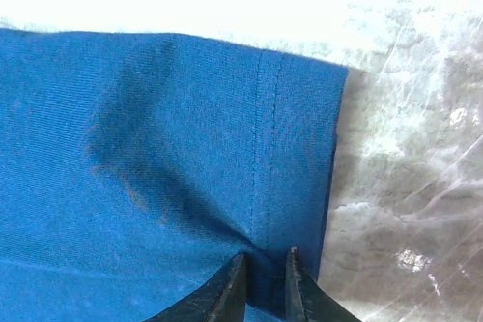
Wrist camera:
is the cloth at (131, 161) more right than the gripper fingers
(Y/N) N
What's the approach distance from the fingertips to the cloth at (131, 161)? 24 mm
